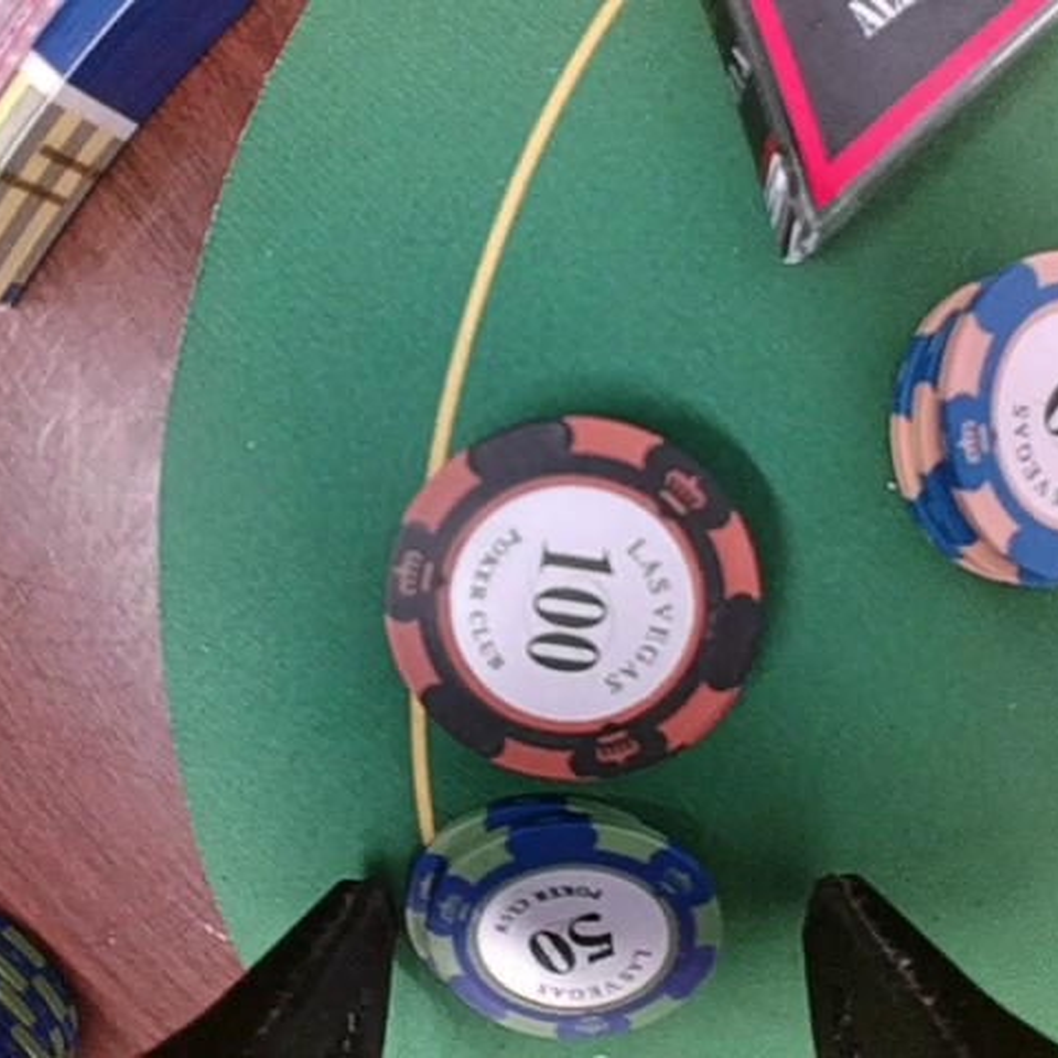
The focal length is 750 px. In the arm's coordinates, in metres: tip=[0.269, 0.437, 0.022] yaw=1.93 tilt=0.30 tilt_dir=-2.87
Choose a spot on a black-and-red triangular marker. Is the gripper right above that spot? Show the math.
Black-and-red triangular marker: at (884, 89)
Going straight down, the gripper lands at: (598, 923)
Offset right in the picture: about 0.033 m
Offset up in the picture: about 0.104 m
Picture right, in the arm's axes = (cos(yaw), sin(yaw)) = (cos(1.93), sin(1.93)) = (-0.352, 0.936)
Picture up, in the arm's axes = (-sin(yaw), cos(yaw)) = (-0.936, -0.352)
Move = offset right * picture right + offset up * picture up = 0.033 * (-0.352, 0.936) + 0.104 * (-0.936, -0.352) = (-0.109, -0.006) m
Target = tip + move = (0.269, 0.437) + (-0.109, -0.006) = (0.160, 0.431) m
Length of the move = sqrt((-0.109)^2 + (-0.006)^2) = 0.109 m
Lined up (within 0.02 m)? 0.109 >= 0.02, so no
